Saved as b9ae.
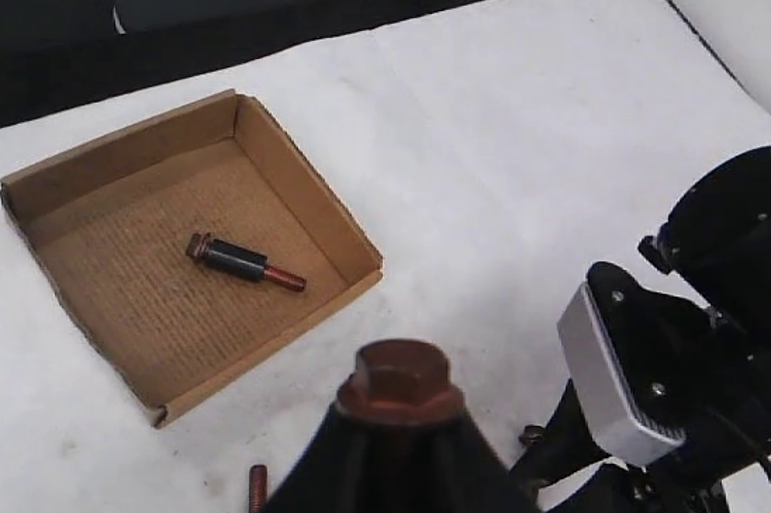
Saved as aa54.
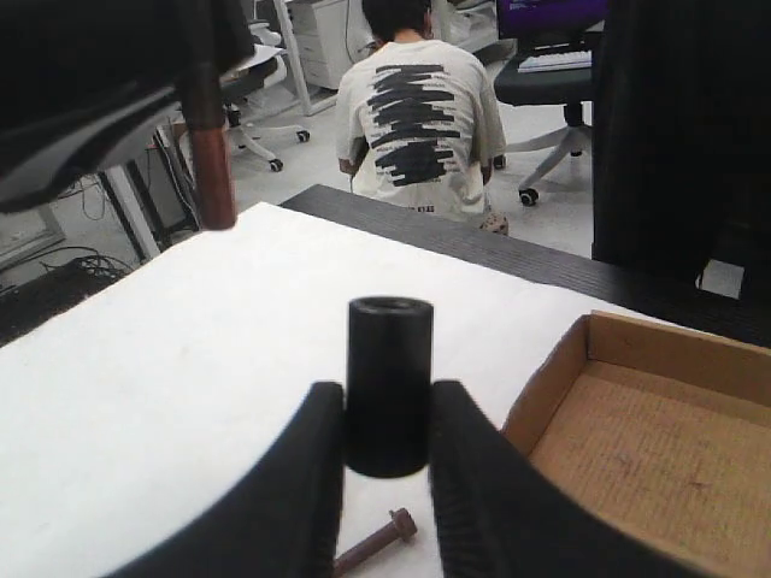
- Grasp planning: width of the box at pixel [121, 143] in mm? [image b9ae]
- 166 mm
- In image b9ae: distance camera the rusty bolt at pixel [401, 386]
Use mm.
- 101 mm
